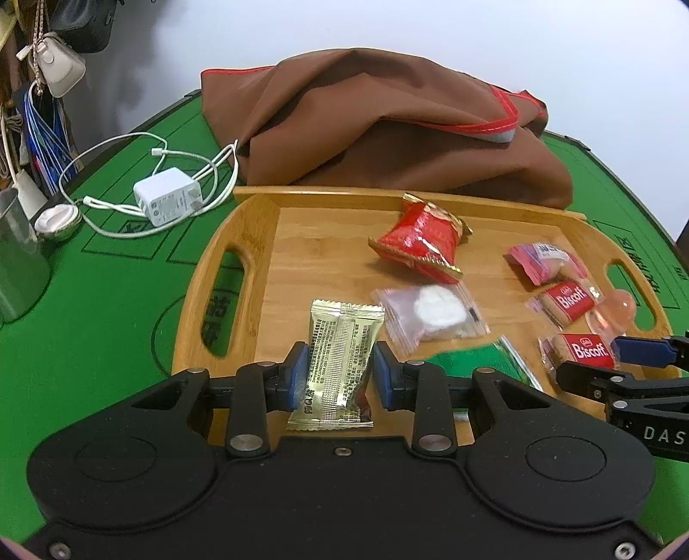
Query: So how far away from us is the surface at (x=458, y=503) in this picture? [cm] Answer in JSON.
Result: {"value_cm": 4.2}
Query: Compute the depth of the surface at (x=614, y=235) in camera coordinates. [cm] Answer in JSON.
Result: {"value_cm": 32.4}
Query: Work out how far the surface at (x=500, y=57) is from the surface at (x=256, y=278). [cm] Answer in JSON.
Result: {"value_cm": 71.5}
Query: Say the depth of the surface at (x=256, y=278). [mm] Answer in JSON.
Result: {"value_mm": 206}
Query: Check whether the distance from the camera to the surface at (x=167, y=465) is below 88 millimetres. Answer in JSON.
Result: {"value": true}
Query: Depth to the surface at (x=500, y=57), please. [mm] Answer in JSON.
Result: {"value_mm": 537}
